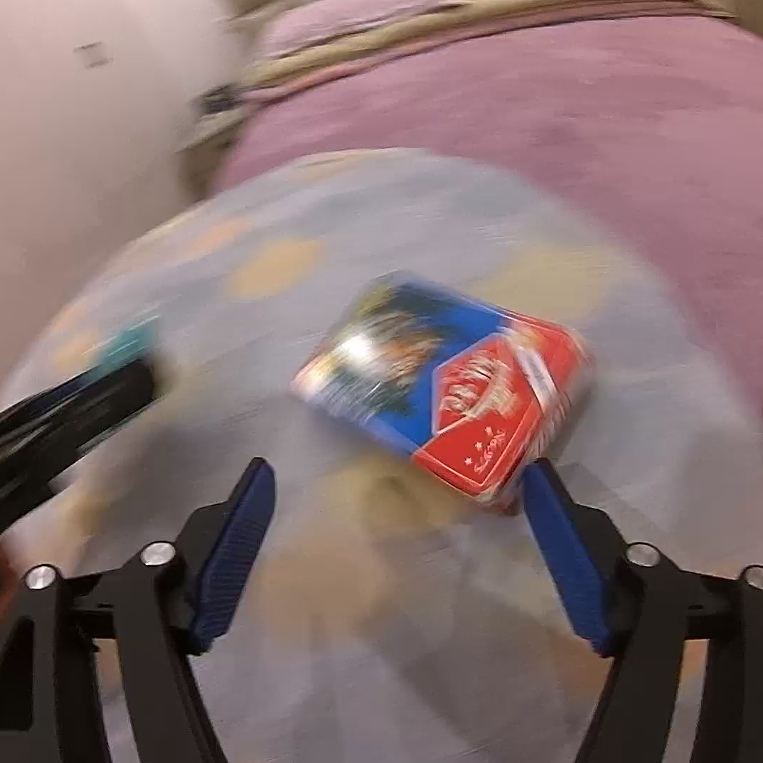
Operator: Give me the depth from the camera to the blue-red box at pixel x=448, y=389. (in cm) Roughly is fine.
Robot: roughly 14 cm
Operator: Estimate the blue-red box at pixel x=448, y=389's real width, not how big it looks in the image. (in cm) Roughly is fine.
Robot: roughly 6 cm
